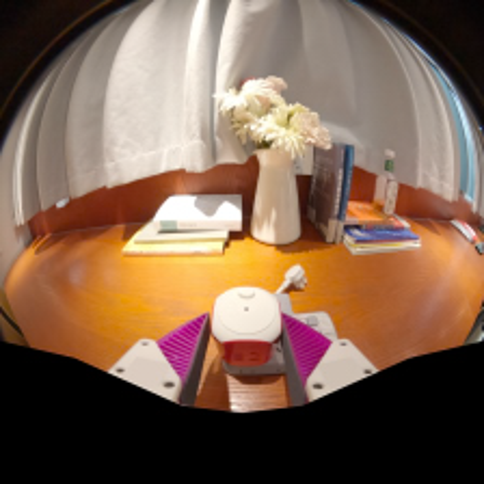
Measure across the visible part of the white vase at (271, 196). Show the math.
True size ≈ 9.3 cm
Opposite edges: (256, 196), (297, 196)
Size in the image = 297 - 256 = 41 px
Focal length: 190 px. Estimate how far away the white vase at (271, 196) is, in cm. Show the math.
Distance from the camera = focal length × true size / size in the image = 190 × 9.3 / 41 = 43.1 cm
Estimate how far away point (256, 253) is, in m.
0.414
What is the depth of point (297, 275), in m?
0.298
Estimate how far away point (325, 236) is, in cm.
43.8
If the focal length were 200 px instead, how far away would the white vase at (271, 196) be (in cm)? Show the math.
Distance from the camera = focal length × true size / size in the image = 200 × 9.3 / 41 = 45.4 cm
